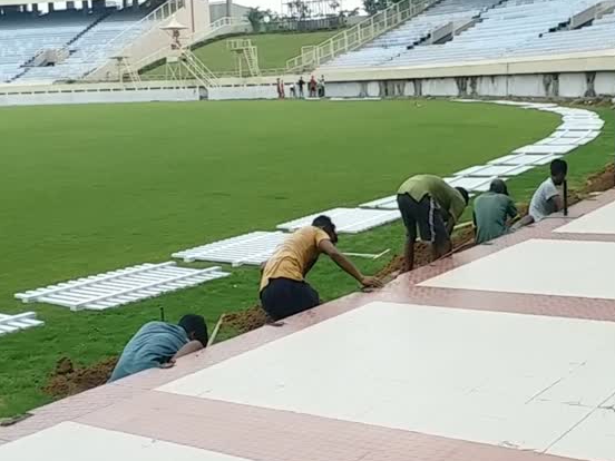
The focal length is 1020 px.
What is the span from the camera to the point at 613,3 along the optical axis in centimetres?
4149

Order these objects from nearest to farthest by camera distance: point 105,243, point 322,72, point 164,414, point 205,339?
point 164,414 → point 205,339 → point 105,243 → point 322,72

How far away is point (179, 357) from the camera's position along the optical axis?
611cm

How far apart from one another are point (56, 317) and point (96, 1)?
235 feet

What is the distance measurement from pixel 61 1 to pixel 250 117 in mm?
45775

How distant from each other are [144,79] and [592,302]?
181 ft

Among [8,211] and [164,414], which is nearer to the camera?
[164,414]

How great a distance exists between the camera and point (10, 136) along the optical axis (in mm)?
28366

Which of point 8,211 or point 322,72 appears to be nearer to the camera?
point 8,211

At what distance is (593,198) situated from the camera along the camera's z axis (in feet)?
37.1

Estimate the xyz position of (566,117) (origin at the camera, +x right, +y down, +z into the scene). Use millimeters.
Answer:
(6536, -2854, 25650)

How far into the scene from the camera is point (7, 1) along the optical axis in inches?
2952

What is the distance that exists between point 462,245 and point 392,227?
1394 millimetres

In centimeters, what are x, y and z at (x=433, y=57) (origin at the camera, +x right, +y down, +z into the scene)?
(565, -774, 4557)

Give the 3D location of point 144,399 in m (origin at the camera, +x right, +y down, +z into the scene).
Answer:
(-0.85, 0.88, 5.35)

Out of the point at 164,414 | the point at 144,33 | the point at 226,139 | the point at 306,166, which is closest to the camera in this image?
the point at 164,414

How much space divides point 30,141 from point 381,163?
11.8 metres

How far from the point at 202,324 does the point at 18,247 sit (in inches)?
200

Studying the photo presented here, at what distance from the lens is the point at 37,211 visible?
45.1 feet

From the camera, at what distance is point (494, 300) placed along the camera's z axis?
7045mm

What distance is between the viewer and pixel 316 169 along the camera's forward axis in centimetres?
1692

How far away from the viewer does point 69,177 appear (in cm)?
1748

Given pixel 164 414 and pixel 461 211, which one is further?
pixel 461 211
